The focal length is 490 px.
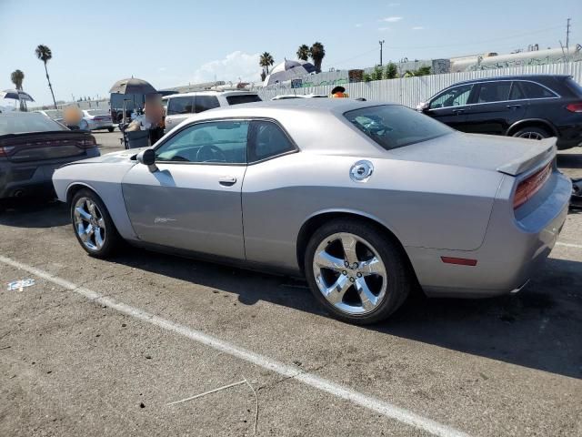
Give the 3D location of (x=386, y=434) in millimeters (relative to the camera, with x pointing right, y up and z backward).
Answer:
(459, -1044, -2346)

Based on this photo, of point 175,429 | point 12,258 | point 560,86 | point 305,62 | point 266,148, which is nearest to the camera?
point 175,429

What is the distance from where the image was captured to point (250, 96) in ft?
39.9

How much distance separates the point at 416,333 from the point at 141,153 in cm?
280

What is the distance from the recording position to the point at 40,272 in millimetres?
4949

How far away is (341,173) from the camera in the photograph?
325 centimetres

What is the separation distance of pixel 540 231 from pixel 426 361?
103 centimetres

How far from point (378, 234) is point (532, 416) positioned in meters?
1.32

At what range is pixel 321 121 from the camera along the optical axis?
3.57 metres

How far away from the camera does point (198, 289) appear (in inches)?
167

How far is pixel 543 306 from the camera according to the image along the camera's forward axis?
3.49 meters

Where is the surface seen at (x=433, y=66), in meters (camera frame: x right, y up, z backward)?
(8.11, 8.63, -27.64)

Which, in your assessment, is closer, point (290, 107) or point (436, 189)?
point (436, 189)

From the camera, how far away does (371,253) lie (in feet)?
10.7

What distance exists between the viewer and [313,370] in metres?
2.93

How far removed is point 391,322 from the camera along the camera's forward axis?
344 centimetres

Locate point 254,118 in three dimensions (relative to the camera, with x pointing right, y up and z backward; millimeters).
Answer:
(-294, 795, -3873)

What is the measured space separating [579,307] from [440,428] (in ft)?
5.75

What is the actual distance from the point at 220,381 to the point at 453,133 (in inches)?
109

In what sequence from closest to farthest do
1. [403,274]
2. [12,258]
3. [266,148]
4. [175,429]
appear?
[175,429] → [403,274] → [266,148] → [12,258]

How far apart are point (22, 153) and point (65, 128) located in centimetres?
105

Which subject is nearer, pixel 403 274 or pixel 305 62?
pixel 403 274
